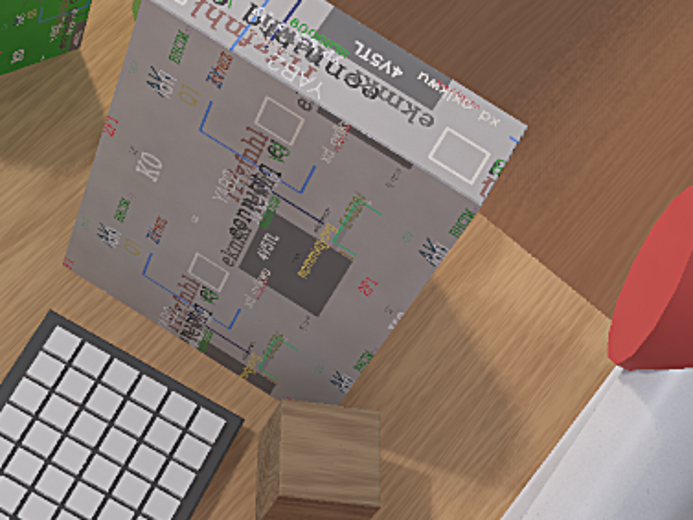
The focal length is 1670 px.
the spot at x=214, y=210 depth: 86.8 centimetres
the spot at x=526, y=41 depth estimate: 198.4 centimetres
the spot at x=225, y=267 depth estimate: 90.5 centimetres
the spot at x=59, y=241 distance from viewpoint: 99.6 centimetres
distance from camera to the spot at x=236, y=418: 96.0 centimetres
